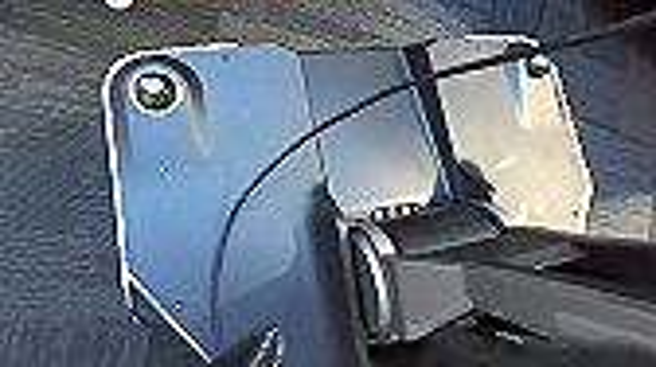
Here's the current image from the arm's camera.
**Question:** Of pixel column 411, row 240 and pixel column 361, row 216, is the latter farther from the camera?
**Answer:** Yes.

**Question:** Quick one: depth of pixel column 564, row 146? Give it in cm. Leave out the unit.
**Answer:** 54.2

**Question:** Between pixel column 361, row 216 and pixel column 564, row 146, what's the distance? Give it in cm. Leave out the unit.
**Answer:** 35.3

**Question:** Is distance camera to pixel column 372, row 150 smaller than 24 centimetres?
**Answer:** No.

